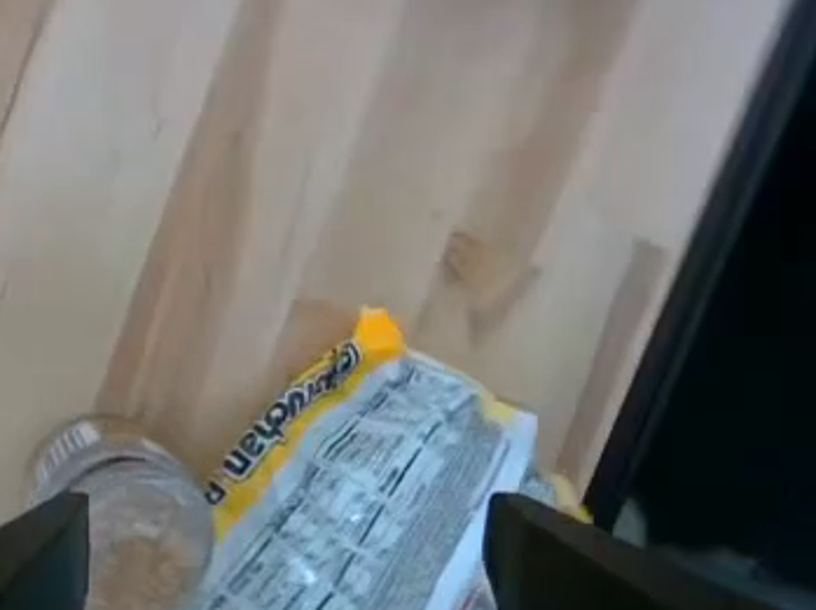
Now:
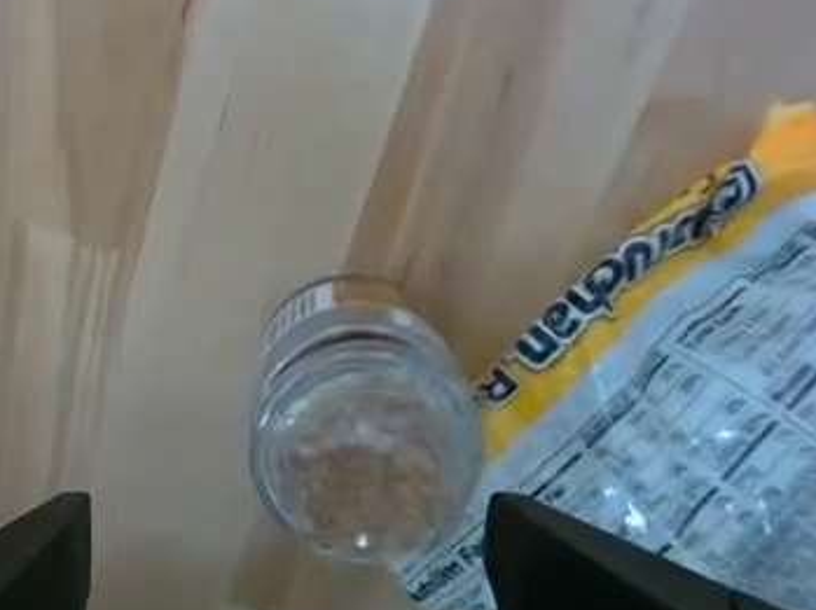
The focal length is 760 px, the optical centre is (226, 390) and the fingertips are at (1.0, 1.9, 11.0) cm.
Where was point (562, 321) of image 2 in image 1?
[252, 445]
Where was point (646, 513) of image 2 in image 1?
[316, 573]
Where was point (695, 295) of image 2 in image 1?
[331, 426]
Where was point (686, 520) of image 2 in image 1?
[340, 575]
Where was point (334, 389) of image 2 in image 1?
[117, 495]
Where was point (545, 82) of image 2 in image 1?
[232, 283]
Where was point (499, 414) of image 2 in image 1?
[217, 513]
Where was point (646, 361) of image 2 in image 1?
[306, 470]
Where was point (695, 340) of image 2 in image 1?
[334, 455]
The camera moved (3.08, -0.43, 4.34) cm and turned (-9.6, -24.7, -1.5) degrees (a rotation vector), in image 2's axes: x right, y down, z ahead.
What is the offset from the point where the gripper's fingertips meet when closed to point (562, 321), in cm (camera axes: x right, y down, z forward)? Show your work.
Same point in image 1: (252, 445)
Lens distortion: small
Without the rotation = (252, 445) rotated by (9.6, 24.7, 1.5) degrees = (609, 320)
Shift in x = 609 - 562 = 47 px
Pixels from centre = 609 - 226 = 383 px
Depth = (focal length * move right - pixels from centre * move ahead) / shift = (760 * 3.08 - 383 * 4.34) / 47 = (2340.8 - 1662.22) / 47 = 678.58 / 47 = 14.4 cm
Right of the camera = (x - centre x) * depth / focal length = (562 - 226) * 14.4 / 760 = 6.4 cm
Down from the camera = (y - centre y) * depth / focal length = (321 - 390) * 14.4 / 760 = -1.3 cm
Offset = (right, down, depth) - fingertips = (6.4, -1.3, 14.4) - (1.0, 1.9, 11.0) = (5.4, -3.2, 3.4) cm
Between the fingers? no
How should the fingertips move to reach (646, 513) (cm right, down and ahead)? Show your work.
Same point in image 1: (316, 573)
Lens distortion: small
Without the rotation = (316, 573) rotated by (9.6, 24.7, 1.5) degrees = (679, 466)
Shift in y = 466 - 513 = -47 px
Pixels from centre = 466 - 390 = 76 px
Depth = (focal length * move down - pixels from centre * move ahead) / shift = (760 * (-0.43) - 76 * 4.34) / (-47) = (-326.8 - 329.84) / (-47) = -656.64 / (-47) = 14.0 cm
Right of the camera = (x - centre x) * depth / focal length = (646 - 226) * 14.0 / 760 = 7.7 cm
Down from the camera = (y - centre y) * depth / focal length = (513 - 390) * 14.0 / 760 = 2.3 cm
Offset = (right, down, depth) - fingertips = (7.7, 2.3, 14.0) - (1.0, 1.9, 11.0) = (6.7, 0.4, 3.0) cm
Between the fingers? no
